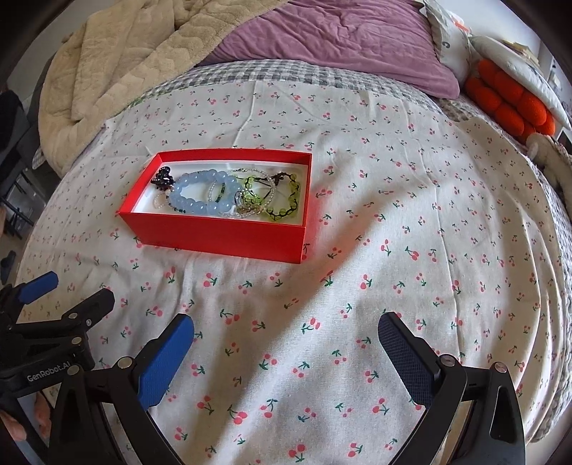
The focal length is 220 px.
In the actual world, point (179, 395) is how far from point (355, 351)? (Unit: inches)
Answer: ~6.1 inches
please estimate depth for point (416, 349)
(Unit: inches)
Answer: ~2.9 inches
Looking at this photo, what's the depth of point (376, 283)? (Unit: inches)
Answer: ~7.6 inches
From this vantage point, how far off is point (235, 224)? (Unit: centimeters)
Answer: ~16.0 centimeters
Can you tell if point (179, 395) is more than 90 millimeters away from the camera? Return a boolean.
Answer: True
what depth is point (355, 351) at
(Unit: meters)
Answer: ~0.163 meters
